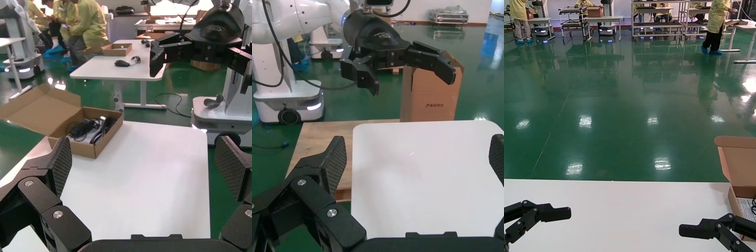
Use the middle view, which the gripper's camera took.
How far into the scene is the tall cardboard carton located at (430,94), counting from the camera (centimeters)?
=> I'd estimate 125.1 centimeters.
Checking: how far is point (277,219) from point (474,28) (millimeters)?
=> I get 6974 millimeters.
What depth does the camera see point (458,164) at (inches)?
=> Estimated at 27.3 inches.
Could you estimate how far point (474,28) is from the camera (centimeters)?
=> Close to 595.7 centimeters.
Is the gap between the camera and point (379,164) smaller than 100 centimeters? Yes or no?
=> Yes.
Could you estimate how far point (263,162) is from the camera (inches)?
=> Point (263,162) sits about 72.6 inches away.
